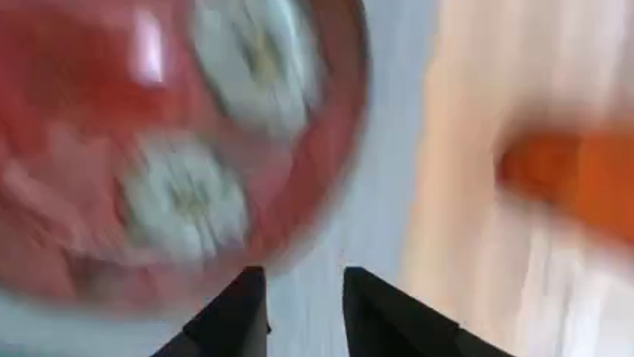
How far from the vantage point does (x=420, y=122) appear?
29.4cm

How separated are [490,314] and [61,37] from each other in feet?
1.074

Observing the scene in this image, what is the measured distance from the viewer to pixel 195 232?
0.755 ft

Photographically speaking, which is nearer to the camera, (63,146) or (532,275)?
(63,146)

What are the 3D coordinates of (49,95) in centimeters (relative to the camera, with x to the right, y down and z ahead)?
(-11.3, -3.5, 19.6)

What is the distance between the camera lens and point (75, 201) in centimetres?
21.1

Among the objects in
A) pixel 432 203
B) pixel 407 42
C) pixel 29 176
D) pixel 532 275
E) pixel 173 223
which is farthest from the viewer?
pixel 532 275

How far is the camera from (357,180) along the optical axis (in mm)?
284

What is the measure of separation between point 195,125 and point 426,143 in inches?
5.66

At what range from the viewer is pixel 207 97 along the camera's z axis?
222 millimetres

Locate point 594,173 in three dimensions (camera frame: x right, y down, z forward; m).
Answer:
(0.145, -0.002, 0.271)

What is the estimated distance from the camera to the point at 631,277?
0.426 m

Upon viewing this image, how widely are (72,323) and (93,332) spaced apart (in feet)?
0.039

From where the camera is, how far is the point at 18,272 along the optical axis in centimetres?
19.7

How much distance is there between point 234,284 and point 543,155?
265mm

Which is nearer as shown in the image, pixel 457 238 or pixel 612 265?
pixel 457 238

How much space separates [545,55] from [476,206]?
10.2cm

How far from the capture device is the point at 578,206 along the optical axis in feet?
0.916

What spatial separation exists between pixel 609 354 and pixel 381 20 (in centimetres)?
36.9

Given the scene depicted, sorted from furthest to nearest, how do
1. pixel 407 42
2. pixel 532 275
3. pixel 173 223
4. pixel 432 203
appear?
pixel 532 275
pixel 432 203
pixel 407 42
pixel 173 223

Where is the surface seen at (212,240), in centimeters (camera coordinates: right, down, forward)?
(-5.2, 3.1, 23.4)

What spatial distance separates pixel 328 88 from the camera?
24.4 centimetres
